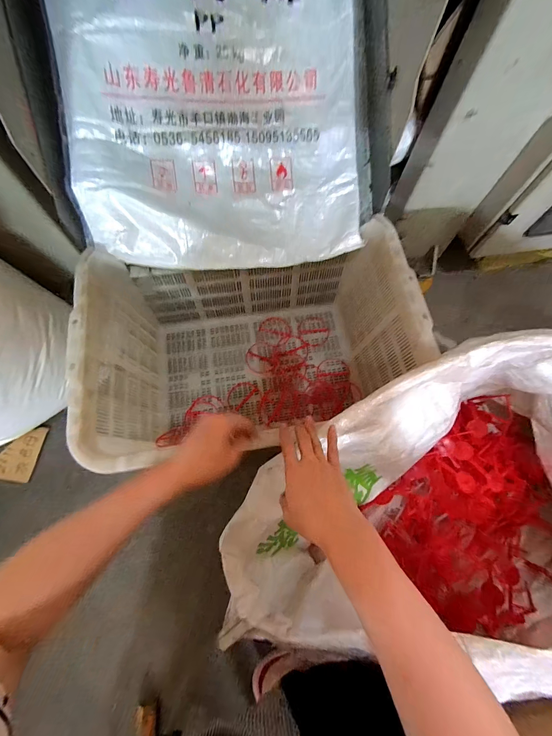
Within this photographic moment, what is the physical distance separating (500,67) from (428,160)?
0.492ft

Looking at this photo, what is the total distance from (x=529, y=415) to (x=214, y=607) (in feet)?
2.555

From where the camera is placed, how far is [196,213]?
23.84 inches

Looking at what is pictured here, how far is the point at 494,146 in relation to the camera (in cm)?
58.5

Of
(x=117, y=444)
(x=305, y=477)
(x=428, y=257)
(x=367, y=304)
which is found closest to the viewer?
(x=305, y=477)

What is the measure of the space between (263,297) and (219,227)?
0.701 ft

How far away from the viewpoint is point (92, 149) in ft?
1.791

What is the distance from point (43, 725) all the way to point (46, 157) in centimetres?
101.9

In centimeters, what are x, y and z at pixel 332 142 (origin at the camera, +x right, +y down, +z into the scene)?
(11.6, -46.2, 62.0)

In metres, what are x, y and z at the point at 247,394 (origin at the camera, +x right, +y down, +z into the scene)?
(-0.073, 0.068, 0.768)

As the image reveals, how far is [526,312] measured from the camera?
82.7 centimetres

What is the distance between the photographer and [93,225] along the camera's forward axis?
0.570 m

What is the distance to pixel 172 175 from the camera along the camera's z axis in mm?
596

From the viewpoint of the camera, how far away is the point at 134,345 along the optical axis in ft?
2.250

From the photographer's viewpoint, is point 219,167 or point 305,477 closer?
point 305,477

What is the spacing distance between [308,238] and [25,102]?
0.520 metres

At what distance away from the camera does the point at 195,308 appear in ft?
2.544

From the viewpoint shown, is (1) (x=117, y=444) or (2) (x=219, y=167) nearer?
(1) (x=117, y=444)

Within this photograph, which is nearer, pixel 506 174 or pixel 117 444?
pixel 117 444

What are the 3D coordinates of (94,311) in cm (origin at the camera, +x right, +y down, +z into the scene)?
(-34.4, -10.6, 56.2)

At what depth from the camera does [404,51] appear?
1.578 ft

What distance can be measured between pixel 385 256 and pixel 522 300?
1.725 ft

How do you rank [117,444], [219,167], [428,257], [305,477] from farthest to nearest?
[428,257]
[219,167]
[117,444]
[305,477]
